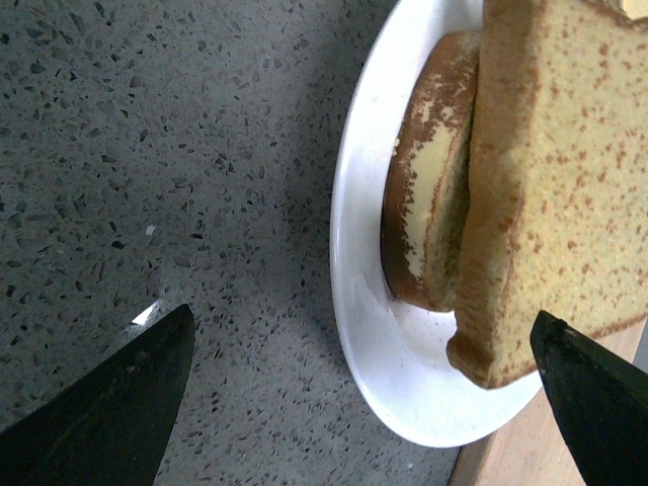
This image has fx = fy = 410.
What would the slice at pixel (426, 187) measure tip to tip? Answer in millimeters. 89 mm
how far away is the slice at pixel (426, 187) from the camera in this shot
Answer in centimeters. 12.2 cm
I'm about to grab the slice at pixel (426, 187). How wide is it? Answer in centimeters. 2.3 cm
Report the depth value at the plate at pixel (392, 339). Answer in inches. 5.5 in
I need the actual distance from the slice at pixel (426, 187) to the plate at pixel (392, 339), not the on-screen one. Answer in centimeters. 5.3 cm
